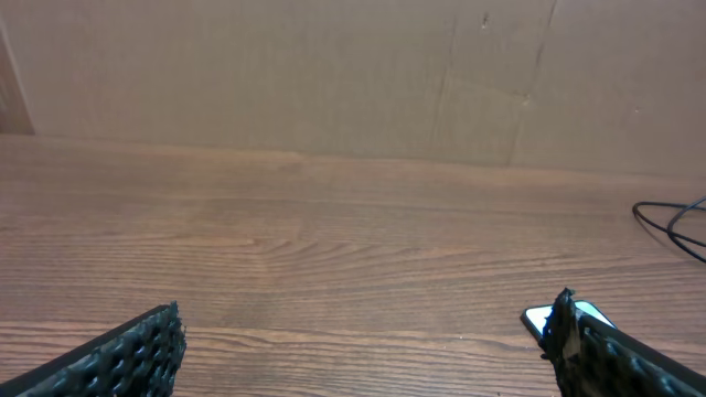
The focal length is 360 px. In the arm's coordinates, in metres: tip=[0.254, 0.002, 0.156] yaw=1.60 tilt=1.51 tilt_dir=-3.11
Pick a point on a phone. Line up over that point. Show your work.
Phone: pixel (535, 314)
Going straight down, the gripper lands: below the picture
Gap right in the picture: about 0.180 m
Gap up in the picture: about 0.163 m
Picture right, in the arm's axes = (cos(yaw), sin(yaw)) = (cos(1.60), sin(1.60)) = (-0.029, 1.000)
Picture up, in the arm's axes = (-sin(yaw), cos(yaw)) = (-1.000, -0.029)
Move = gap right * picture right + gap up * picture up = 0.180 * (-0.029, 1.000) + 0.163 * (-1.000, -0.029) = (-0.168, 0.175) m
New position = tip + move = (0.254, 0.002) + (-0.168, 0.175) = (0.086, 0.177) m
Distance to move = sqrt((-0.168)^2 + 0.175^2) = 0.243 m
Already lined up (within 0.02 m)? 0.243 >= 0.02, so no
